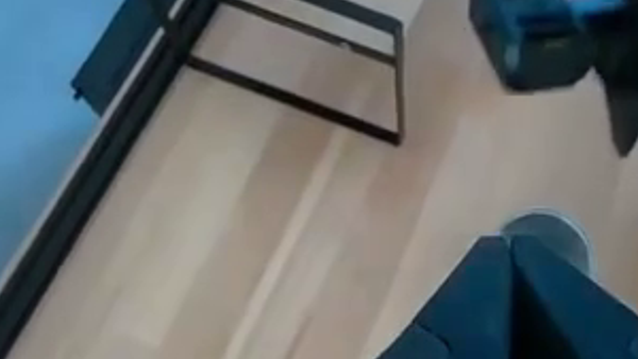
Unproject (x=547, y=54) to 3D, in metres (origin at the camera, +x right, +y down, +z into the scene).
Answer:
(0.086, -0.047, 0.248)

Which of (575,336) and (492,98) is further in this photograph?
(492,98)

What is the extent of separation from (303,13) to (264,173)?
0.18m

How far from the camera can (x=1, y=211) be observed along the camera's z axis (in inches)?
60.02

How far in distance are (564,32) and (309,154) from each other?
0.35 m

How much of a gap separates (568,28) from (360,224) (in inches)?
12.76

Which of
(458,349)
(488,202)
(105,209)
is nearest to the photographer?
(458,349)

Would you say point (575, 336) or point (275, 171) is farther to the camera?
point (275, 171)

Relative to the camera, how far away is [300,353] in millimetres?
525

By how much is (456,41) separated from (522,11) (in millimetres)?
353

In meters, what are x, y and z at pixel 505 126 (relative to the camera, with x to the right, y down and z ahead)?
(0.158, -0.045, 0.566)

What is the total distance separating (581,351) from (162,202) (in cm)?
53.3

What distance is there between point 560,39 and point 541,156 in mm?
322

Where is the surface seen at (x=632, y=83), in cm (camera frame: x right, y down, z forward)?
(13.0, -4.0, 26.8)

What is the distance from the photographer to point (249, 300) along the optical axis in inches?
21.39

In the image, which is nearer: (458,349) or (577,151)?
(458,349)

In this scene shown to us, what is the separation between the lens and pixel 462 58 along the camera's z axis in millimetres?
593

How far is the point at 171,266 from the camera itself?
559 millimetres

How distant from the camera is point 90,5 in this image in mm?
1688

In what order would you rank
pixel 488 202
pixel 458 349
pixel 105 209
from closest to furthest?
pixel 458 349
pixel 488 202
pixel 105 209

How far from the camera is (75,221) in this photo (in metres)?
0.57

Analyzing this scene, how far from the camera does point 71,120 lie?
1.58 meters

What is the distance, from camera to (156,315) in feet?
1.80
